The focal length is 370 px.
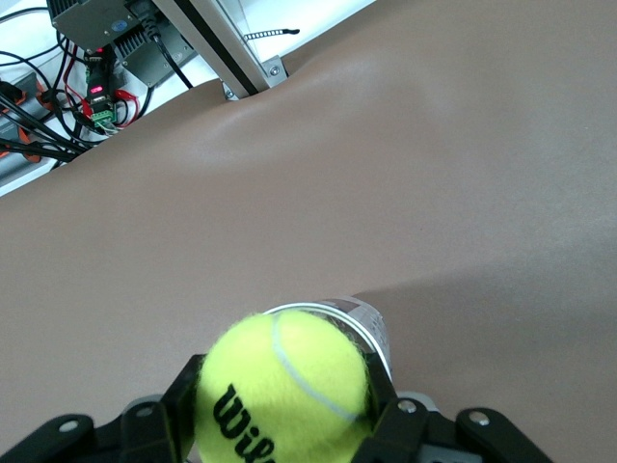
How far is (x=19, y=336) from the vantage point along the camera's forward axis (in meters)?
0.478

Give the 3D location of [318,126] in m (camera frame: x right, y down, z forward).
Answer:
(0.009, -0.116, 0.409)

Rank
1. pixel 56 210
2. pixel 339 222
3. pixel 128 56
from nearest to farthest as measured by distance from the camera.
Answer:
pixel 339 222 → pixel 128 56 → pixel 56 210

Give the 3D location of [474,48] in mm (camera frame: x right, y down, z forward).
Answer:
(168, -188, 377)

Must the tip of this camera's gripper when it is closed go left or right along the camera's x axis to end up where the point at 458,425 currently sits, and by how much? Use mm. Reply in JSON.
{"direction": "right", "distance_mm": 53}

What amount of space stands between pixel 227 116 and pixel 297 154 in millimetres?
103

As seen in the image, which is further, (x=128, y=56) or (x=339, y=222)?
(x=128, y=56)

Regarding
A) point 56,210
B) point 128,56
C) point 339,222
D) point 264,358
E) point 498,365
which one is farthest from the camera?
point 56,210

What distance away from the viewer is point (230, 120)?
439 mm

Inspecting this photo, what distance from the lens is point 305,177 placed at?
0.404 metres

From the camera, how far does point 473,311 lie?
1.097 feet

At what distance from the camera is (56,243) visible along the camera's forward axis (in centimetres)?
48.8

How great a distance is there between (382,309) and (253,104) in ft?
0.884

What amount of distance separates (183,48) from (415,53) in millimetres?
284

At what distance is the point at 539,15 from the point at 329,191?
0.270 metres

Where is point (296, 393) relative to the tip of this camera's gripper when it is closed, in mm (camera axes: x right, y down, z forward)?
(7, -12, -54)

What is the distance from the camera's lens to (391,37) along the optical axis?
0.405m

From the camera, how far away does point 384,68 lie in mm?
401

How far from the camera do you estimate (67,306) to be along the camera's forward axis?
0.465 metres

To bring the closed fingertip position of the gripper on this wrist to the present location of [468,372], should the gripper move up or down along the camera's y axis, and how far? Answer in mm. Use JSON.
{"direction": "down", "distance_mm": 64}

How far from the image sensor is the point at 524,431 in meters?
0.306

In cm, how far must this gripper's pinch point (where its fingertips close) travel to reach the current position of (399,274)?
21.8

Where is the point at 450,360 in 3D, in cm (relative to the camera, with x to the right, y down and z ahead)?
(12.6, 11.4, 33.2)

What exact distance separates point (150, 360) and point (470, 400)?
33.3 centimetres

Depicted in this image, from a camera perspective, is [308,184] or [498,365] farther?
[308,184]

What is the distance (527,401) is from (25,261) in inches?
23.85

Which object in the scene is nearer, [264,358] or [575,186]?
[264,358]
